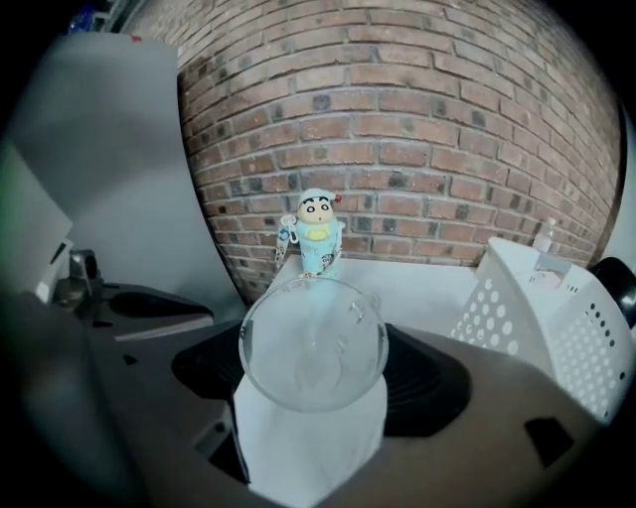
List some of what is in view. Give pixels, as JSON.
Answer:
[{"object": "slick clear cup", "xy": [312, 337]}]

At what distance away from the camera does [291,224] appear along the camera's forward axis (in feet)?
0.91

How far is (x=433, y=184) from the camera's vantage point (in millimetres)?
281

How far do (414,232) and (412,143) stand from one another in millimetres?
219

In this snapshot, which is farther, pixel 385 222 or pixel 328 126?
pixel 385 222

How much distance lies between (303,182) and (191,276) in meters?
0.44

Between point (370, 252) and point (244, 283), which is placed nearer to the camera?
point (370, 252)

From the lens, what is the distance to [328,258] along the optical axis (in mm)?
277

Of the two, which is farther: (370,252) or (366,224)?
(370,252)

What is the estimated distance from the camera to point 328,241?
0.26 meters

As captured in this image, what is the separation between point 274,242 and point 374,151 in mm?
388

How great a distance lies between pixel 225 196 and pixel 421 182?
56.7 cm

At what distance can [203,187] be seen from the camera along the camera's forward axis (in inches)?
17.00

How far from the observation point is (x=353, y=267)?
411mm

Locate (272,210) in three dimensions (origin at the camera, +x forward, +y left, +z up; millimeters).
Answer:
(426, 132, 125)

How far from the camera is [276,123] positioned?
288 millimetres

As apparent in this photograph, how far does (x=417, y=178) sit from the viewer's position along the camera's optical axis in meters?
0.28

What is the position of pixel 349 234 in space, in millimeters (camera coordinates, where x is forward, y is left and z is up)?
(411, -89, 51)
